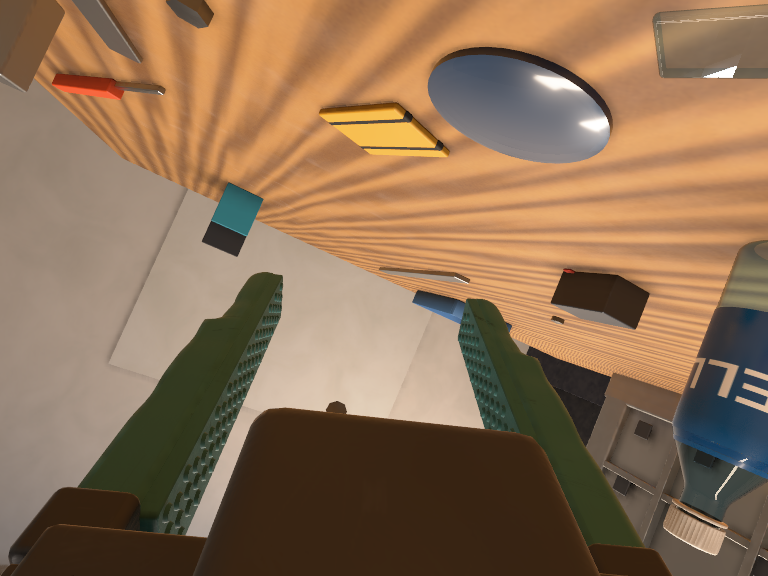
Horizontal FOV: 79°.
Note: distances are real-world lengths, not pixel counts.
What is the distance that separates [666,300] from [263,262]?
2.700 meters

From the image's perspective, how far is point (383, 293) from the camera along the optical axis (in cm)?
325.7

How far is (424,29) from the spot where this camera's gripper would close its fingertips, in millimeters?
139

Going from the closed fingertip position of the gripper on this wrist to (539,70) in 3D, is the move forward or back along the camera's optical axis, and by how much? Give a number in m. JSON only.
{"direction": "forward", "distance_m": 0.037}

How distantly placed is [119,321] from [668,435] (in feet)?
9.044

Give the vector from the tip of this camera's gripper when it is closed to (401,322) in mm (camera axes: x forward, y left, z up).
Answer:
(3153, -128, -238)

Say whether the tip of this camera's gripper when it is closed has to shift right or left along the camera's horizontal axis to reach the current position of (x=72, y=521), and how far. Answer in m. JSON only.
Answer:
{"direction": "left", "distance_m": 0.039}

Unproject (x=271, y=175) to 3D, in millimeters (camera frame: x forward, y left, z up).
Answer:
(725, 174, 174)

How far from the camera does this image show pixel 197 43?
34.6 centimetres

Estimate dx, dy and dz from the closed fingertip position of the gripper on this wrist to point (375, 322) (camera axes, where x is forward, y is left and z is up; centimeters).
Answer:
(308.7, 5.5, -23.3)

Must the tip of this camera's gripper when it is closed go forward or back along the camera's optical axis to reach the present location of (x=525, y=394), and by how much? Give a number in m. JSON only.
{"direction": "back", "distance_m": 0.055}

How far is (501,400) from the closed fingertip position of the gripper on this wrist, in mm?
65

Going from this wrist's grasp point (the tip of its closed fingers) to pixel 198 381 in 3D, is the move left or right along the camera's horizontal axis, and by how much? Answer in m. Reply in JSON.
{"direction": "left", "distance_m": 0.036}

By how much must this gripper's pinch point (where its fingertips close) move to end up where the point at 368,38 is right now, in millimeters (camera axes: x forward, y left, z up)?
(77, 4, 138)

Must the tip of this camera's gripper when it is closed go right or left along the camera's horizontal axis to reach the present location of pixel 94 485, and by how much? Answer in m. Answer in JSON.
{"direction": "left", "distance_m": 0.042}

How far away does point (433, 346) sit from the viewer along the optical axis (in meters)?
3.446

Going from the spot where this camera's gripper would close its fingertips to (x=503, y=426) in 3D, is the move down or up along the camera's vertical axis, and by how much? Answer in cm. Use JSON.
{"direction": "down", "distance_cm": 2.6}

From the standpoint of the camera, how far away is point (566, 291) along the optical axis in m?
0.524

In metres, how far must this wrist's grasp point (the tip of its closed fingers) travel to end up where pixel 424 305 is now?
1.396

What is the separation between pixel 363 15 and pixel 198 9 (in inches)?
4.55
